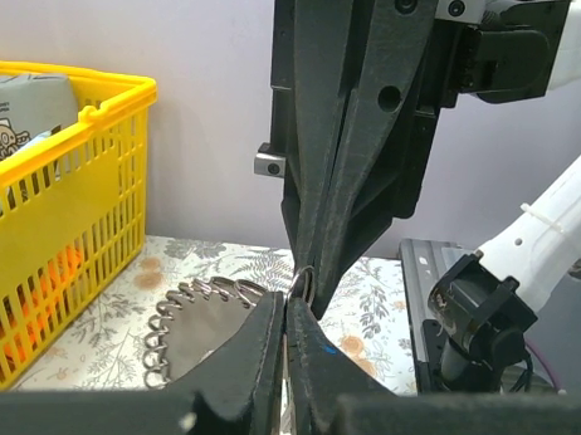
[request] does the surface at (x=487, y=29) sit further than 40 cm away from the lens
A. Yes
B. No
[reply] B
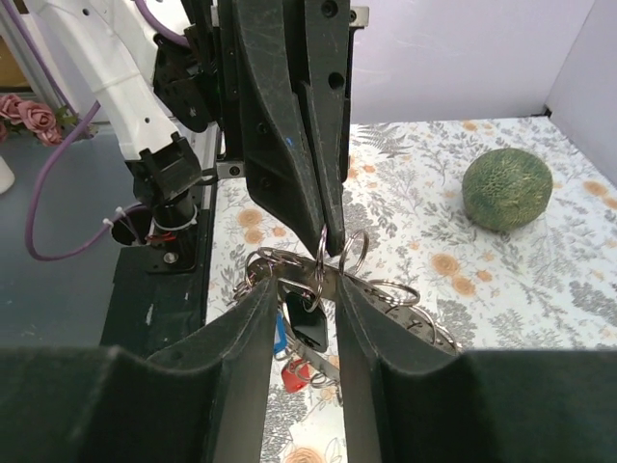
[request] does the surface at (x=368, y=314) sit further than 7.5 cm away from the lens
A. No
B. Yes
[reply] B
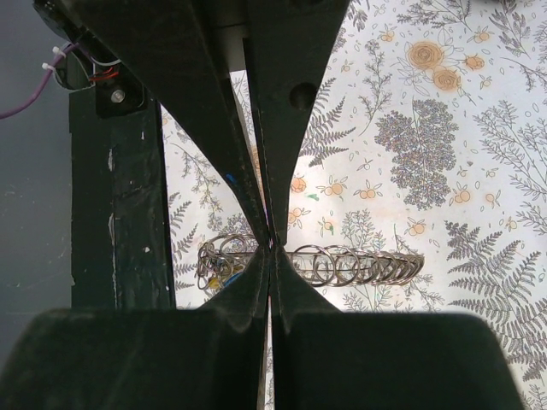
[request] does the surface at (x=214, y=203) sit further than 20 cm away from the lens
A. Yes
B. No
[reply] A
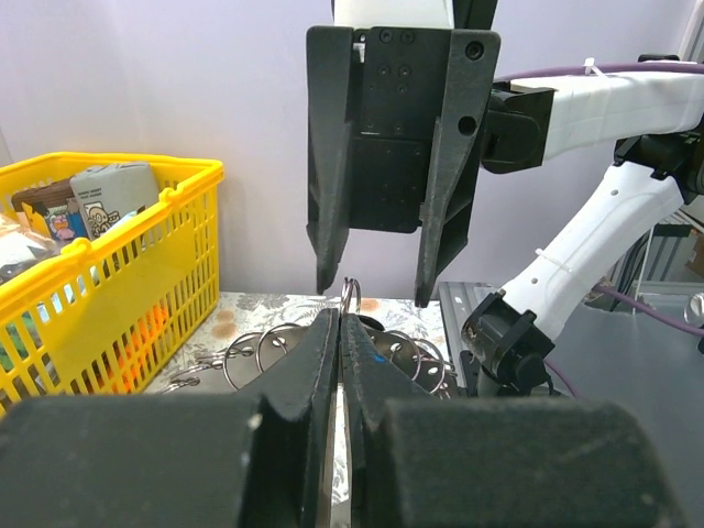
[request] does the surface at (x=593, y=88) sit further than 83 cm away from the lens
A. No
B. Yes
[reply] A
